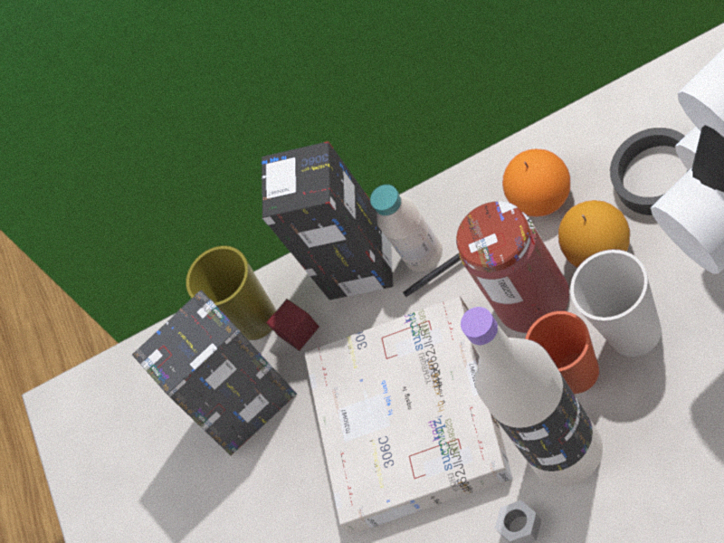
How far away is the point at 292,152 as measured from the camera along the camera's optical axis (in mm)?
2158

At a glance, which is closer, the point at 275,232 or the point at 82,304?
the point at 275,232

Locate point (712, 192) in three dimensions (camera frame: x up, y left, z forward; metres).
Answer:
(0.072, -0.321, 1.901)

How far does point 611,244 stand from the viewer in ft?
7.007

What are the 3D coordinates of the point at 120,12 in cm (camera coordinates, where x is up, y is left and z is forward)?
(30.4, 28.3, 243.9)

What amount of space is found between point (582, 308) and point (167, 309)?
99.6 cm

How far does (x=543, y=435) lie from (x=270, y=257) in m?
0.995

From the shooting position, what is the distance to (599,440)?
2.083 meters

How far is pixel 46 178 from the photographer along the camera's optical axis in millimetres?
2626

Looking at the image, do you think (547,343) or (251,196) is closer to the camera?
(547,343)

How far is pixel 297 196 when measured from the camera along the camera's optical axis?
6.988 ft

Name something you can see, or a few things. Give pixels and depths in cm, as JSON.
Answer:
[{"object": "jar", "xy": [510, 264], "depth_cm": 206.2}, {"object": "cup", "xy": [614, 294], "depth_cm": 212.1}]

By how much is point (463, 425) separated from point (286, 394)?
0.218 meters

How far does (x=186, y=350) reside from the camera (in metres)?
2.125

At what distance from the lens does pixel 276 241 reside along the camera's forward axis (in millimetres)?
2890

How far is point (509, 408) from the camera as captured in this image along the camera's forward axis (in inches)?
76.07

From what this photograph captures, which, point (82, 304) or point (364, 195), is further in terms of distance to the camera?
point (82, 304)

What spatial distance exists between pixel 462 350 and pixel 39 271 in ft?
4.969
